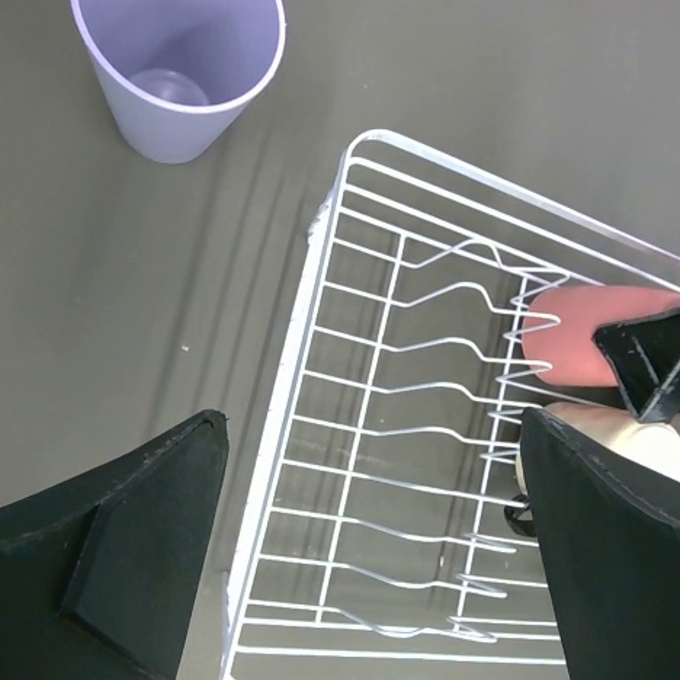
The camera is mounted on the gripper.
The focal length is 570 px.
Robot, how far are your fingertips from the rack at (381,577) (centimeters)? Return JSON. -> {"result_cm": 29.6}
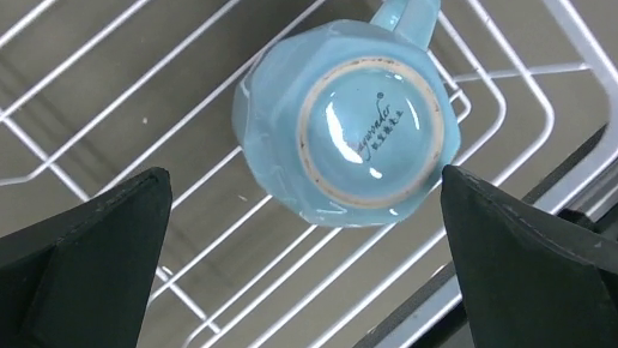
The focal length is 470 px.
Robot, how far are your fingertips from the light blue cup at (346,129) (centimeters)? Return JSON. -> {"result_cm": 2.2}
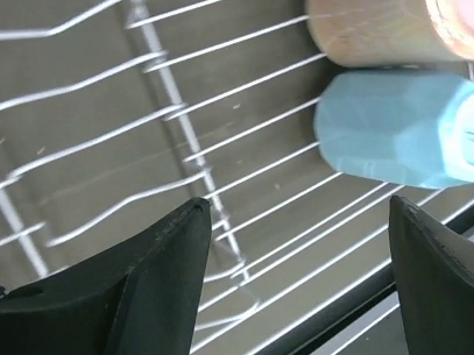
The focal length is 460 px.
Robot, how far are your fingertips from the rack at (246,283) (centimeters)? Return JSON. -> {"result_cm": 22.4}
